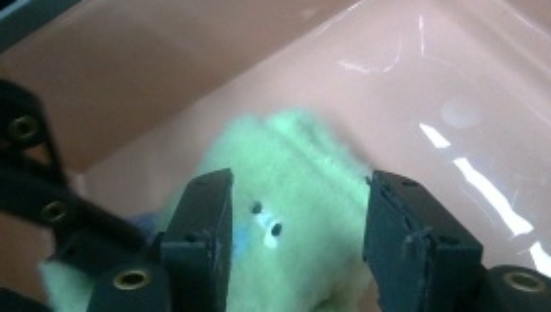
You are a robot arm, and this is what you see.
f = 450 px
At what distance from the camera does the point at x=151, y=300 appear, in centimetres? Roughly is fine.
6
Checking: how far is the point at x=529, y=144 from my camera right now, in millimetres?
178
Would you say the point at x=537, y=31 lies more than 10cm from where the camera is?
yes
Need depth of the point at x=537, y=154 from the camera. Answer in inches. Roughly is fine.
7
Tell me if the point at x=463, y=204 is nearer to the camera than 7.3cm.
no
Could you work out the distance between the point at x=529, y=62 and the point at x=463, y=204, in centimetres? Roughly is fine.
7
